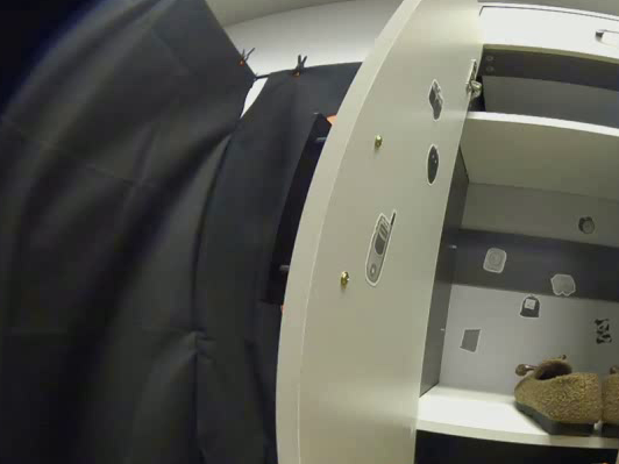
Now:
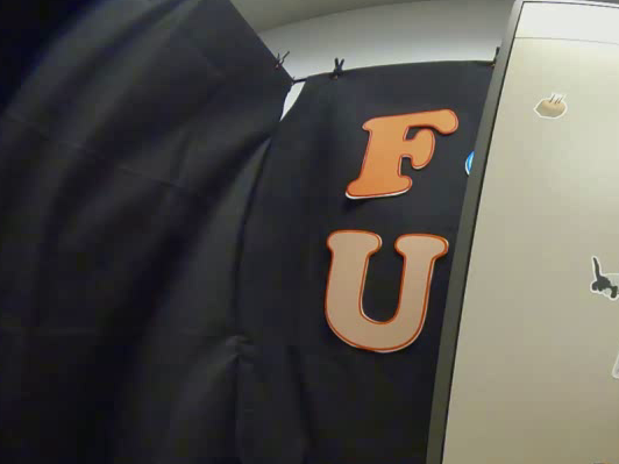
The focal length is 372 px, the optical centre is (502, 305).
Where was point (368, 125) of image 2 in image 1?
[327, 122]
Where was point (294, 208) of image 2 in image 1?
[251, 205]
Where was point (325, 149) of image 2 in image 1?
[282, 146]
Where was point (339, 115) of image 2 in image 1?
[298, 112]
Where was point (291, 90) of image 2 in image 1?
[253, 86]
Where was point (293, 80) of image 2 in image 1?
[256, 77]
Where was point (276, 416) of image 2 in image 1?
[235, 412]
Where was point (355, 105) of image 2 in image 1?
[314, 102]
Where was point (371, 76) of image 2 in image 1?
[332, 73]
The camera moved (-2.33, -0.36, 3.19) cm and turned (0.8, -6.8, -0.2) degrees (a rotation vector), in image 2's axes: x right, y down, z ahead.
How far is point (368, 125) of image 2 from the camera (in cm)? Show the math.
Same point in image 1: (327, 122)
Lens distortion: too large to triangulate
Estimated depth ≈ 105.6 cm
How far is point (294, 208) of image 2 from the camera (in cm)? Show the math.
Same point in image 1: (251, 205)
Lens distortion: too large to triangulate
Estimated depth ≈ 103.6 cm
